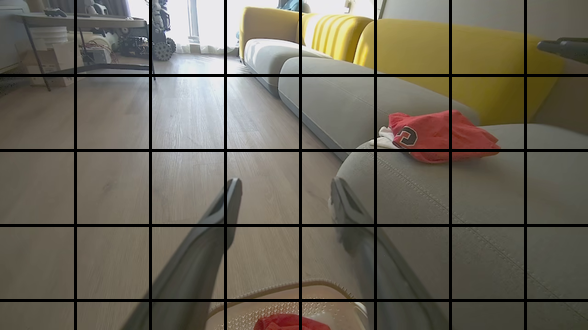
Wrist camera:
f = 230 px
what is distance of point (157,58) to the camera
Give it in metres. 2.683 m
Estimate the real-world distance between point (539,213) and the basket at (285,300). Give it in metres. 0.474 m
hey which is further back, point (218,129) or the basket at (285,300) point (218,129)
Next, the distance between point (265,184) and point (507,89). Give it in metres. 1.086 m
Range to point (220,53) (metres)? 3.422 m
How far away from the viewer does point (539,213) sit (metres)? 0.360 m
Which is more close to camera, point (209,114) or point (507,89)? point (507,89)
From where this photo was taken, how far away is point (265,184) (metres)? 0.909 m
